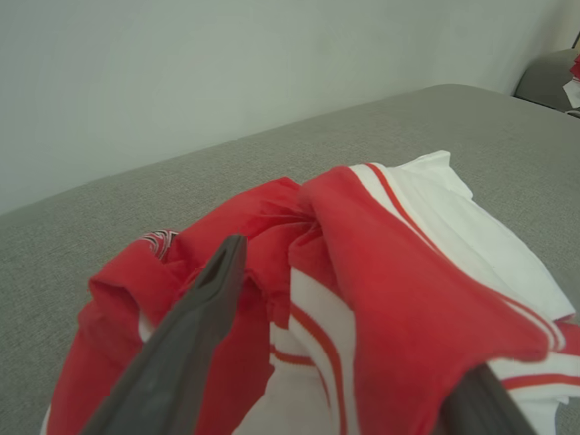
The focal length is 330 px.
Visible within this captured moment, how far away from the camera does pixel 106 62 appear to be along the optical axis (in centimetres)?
34.8

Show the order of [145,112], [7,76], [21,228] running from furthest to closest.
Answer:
[145,112]
[7,76]
[21,228]

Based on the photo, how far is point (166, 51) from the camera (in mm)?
380

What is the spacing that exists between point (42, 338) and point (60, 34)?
284mm

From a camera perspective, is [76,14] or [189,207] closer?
[189,207]

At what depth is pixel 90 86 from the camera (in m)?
0.349

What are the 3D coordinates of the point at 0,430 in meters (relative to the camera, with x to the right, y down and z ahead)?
(-0.120, 0.088, 0.132)

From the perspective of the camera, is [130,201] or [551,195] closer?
[130,201]

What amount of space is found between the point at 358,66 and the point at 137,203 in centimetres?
48.6

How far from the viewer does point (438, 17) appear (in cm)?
65.9

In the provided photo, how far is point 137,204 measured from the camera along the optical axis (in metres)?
0.244

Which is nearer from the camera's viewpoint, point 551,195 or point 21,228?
point 21,228

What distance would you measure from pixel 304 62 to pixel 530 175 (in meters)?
0.353

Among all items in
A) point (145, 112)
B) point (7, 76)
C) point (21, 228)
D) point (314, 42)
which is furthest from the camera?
point (314, 42)

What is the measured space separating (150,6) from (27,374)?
34.8 centimetres

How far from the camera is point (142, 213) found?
9.28 inches

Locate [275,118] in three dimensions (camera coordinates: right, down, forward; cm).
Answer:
(-2.3, -15.4, 51.4)

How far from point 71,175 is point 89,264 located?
0.227 m

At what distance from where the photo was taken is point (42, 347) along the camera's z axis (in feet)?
0.518

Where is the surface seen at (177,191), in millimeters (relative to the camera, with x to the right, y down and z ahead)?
(-86, -19, 259)

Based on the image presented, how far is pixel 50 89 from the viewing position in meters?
0.327

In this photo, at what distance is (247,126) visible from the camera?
19.28 inches

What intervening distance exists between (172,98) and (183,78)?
2.7 cm
